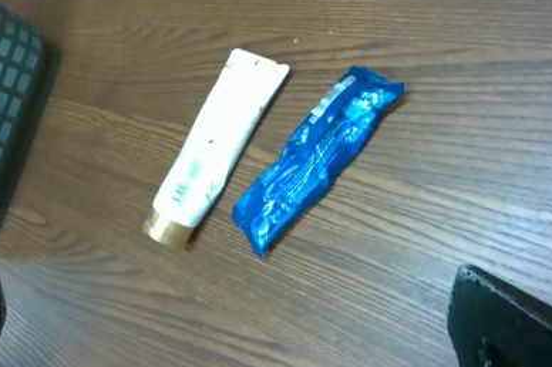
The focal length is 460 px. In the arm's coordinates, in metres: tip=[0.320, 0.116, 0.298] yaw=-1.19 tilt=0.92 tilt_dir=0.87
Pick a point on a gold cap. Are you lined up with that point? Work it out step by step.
Gold cap: at (168, 233)
Going straight down, the gripper lands at: (441, 289)
Gap right in the picture ≈ -0.235 m
Gap up in the picture ≈ 0.050 m
Picture right, in the arm's axes = (cos(yaw), sin(yaw)) = (cos(-1.19), sin(-1.19)) = (0.372, -0.928)
Picture up, in the arm's axes = (-sin(yaw), cos(yaw)) = (0.928, 0.372)
Move = gap right × picture right + gap up × picture up = -0.235 × (0.372, -0.928) + 0.050 × (0.928, 0.372) = (-0.041, 0.237) m
New position = tip + move = (0.320, 0.116) + (-0.041, 0.237) = (0.279, 0.353) m
Length of the move = √((-0.041)² + 0.237²) = 0.241 m
Lined up (within 0.02 m)? 0.241 ≥ 0.02, so no
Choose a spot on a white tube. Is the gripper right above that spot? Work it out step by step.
White tube: at (251, 77)
Going straight down, the gripper lands at: (441, 289)
Gap right in the picture ≈ -0.153 m
Gap up in the picture ≈ 0.205 m
Picture right, in the arm's axes = (cos(yaw), sin(yaw)) = (cos(-1.19), sin(-1.19)) = (0.372, -0.928)
Picture up, in the arm's axes = (-sin(yaw), cos(yaw)) = (0.928, 0.372)
Move = gap right × picture right + gap up × picture up = -0.153 × (0.372, -0.928) + 0.205 × (0.928, 0.372) = (0.133, 0.218) m
New position = tip + move = (0.320, 0.116) + (0.133, 0.218) = (0.453, 0.334) m
Length of the move = √(0.133² + 0.218²) = 0.255 m
Lined up (within 0.02 m)? 0.255 ≥ 0.02, so no
